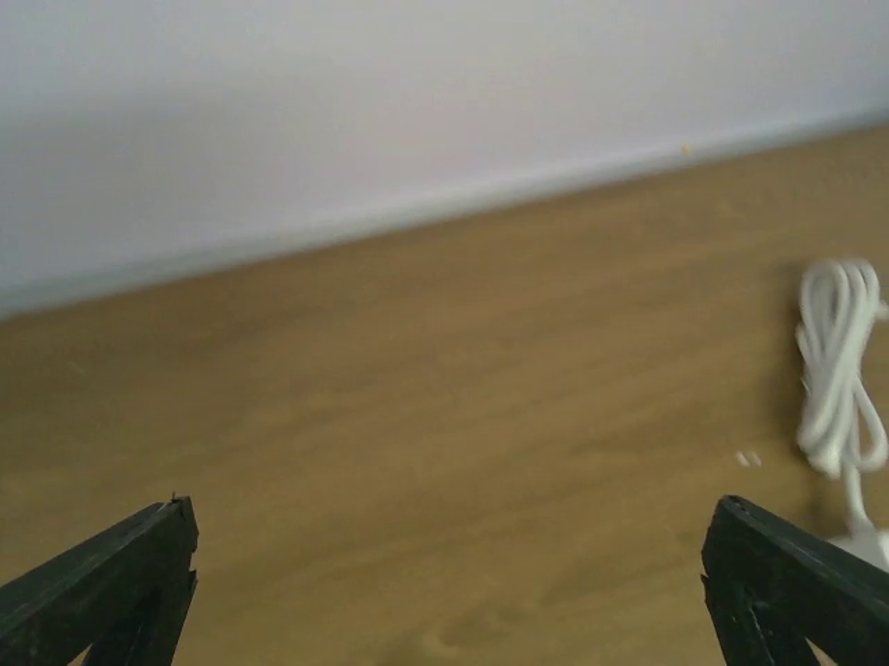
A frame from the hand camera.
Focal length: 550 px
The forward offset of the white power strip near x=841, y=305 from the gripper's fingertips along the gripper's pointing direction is 29 centimeters.
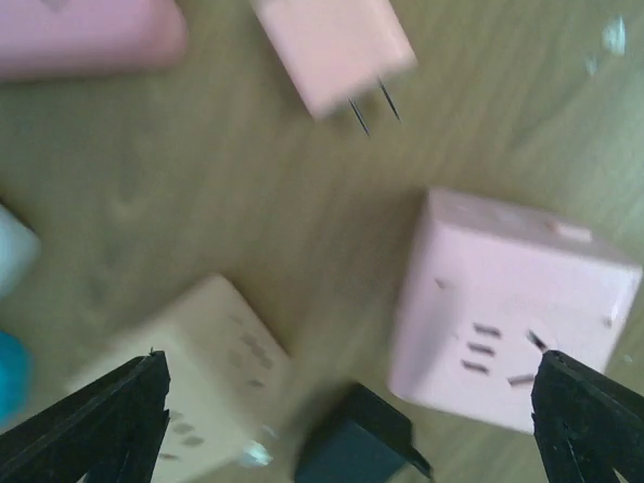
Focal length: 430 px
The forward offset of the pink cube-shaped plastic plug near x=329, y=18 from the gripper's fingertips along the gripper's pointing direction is 8 centimeters.
